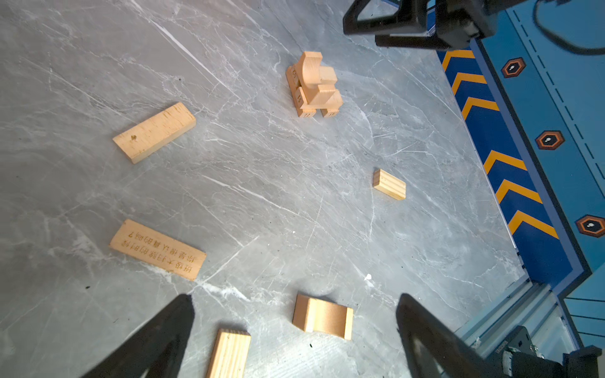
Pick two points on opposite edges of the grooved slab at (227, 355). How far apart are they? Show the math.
True size ≈ 3.1 cm
Opposite edges: (213, 352), (246, 359)
Size in pixels = sqrt((246 - 213)^2 + (359 - 352)^2) = 34 px
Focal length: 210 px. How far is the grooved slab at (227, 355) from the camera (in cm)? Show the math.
Distance from the camera = focal length * true size / size in pixels = 210 * 3.1 / 34 = 19.1 cm
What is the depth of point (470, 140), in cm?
56.3
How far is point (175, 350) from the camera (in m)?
0.082
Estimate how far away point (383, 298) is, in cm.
30.1
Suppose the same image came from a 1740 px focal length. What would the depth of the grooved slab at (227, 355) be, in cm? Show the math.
Distance from the camera = focal length * true size / size in pixels = 1740 * 3.1 / 34 = 158.6 cm
